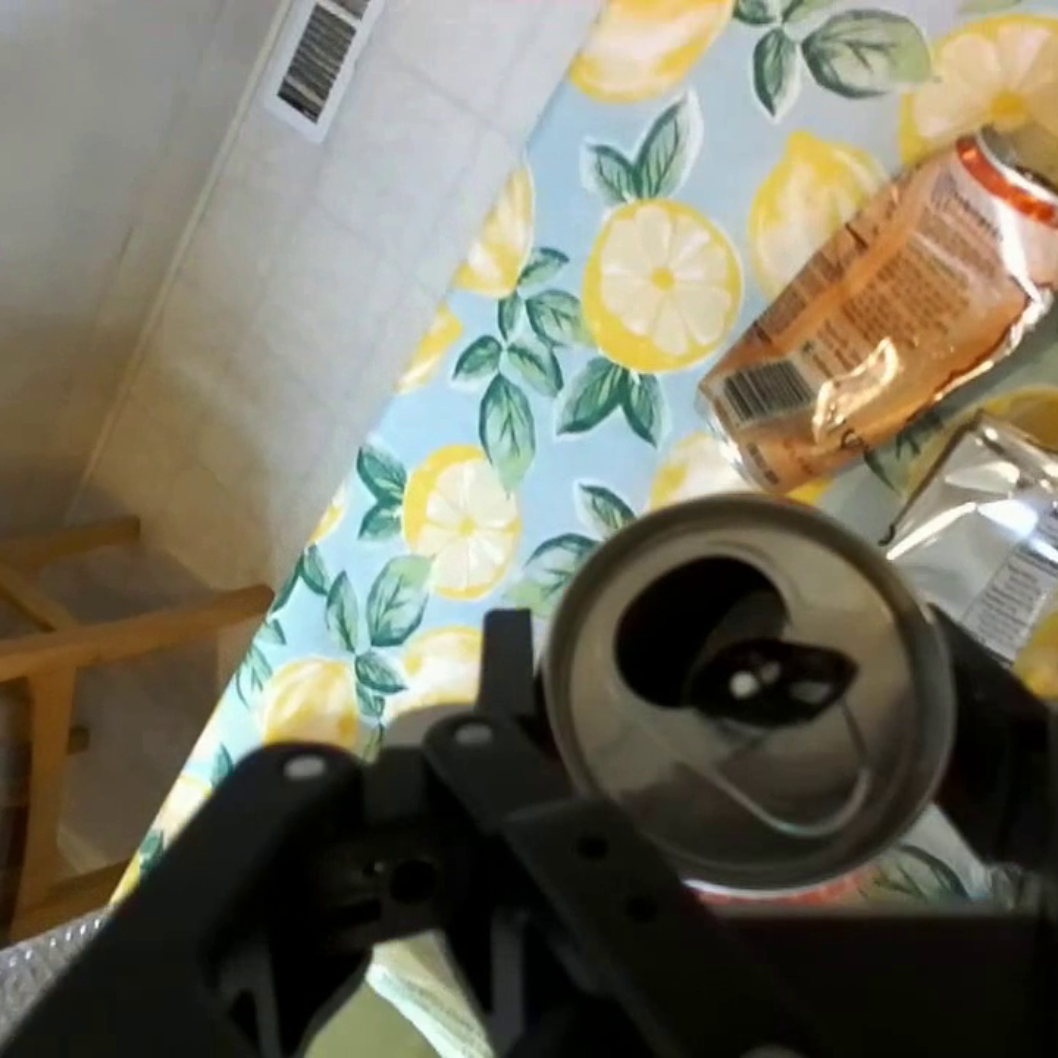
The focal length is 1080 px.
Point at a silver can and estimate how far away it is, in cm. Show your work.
Pixel: (747, 670)
Edge pixels: (596, 552), (909, 826)
Apparent span = sqrt((909 - 596)**2 + (826 - 552)**2) = 416 px
True span ~ 5.1 cm
Depth = focal length * true span / apparent span = 1080 * 5.1 / 416 = 13.2 cm
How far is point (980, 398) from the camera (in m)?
0.409
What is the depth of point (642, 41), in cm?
47.0
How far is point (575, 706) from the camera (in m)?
0.138
